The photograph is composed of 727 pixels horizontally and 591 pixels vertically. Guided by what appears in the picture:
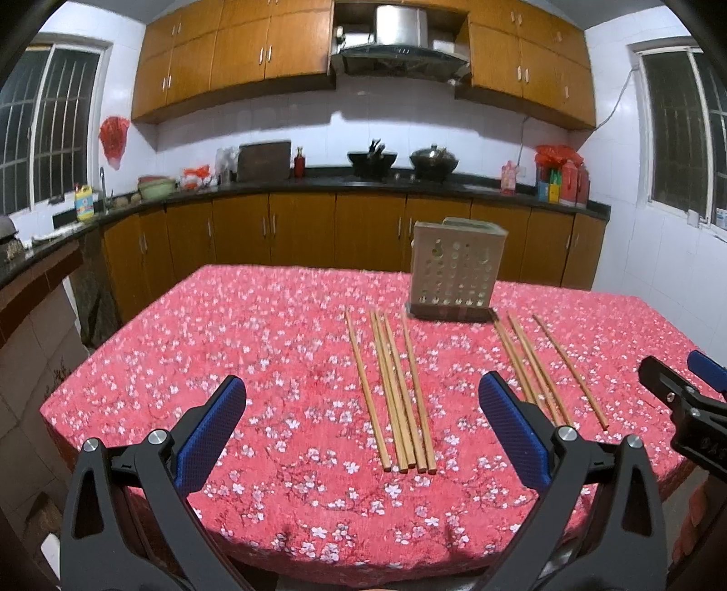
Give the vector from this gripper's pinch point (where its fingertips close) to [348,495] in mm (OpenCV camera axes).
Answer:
(-11, 114, 40)

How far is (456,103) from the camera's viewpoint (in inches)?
65.14

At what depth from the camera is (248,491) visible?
0.162 meters

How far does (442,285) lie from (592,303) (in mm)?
430

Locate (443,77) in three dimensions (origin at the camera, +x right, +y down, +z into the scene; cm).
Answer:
(57.5, -155.3, 149.3)

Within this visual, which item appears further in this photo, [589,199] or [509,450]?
[589,199]

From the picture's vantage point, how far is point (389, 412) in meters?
0.249

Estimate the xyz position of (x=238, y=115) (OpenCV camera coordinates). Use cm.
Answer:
(-96.6, -139.4, 169.4)

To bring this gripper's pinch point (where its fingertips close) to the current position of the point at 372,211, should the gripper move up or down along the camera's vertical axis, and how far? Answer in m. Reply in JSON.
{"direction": "up", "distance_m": 0.489}

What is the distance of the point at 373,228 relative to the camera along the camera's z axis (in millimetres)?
1508

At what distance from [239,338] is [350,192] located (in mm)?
1243

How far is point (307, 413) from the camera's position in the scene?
24.6 cm

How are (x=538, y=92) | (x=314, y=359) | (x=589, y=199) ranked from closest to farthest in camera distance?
(x=314, y=359), (x=538, y=92), (x=589, y=199)

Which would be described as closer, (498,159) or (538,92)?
(538,92)

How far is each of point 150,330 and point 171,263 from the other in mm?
1579

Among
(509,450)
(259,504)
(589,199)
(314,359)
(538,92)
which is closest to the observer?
(509,450)

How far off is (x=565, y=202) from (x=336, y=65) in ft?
6.139

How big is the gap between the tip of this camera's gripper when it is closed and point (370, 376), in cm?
17.7

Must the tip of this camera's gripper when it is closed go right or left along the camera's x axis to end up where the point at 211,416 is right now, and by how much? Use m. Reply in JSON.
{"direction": "left", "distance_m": 0.051}

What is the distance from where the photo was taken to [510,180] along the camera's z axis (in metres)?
1.779

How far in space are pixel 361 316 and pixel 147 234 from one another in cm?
160.4

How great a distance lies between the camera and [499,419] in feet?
0.296

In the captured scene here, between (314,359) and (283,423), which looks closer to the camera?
(283,423)

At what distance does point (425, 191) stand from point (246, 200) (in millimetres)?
997

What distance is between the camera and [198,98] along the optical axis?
1364 mm

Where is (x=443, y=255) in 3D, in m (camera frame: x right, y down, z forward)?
(0.111, -0.054, 0.371)

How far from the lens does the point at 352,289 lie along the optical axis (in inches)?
19.91
